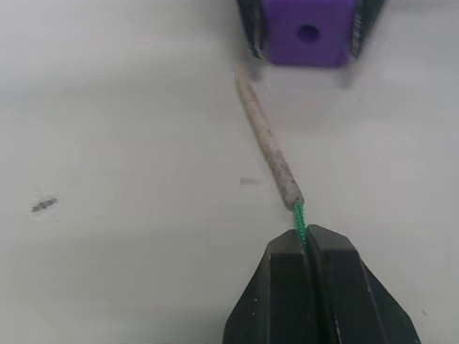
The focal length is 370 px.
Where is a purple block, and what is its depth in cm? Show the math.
Location: (309, 14)
Opposite edges: (267, 24), (352, 24)
Span in pixels = 352 - 267 = 85 px
Actual span: about 2.8 cm
Depth = focal length * actual span / span in pixels = 370 * 2.8 / 85 = 12.2 cm
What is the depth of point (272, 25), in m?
0.122
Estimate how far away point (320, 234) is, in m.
0.086
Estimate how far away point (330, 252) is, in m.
0.075
